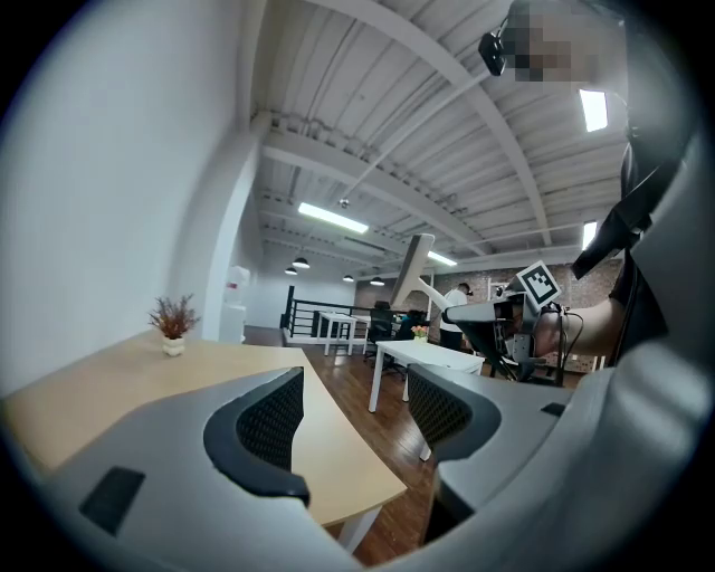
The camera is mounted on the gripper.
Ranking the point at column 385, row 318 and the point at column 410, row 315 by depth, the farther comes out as the point at column 385, row 318.
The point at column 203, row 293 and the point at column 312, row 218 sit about 3.0 meters from each other.
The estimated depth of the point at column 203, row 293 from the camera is 1.0 meters.
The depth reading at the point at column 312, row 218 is 3.6 meters.
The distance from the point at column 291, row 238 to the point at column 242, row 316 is 4.0 meters.
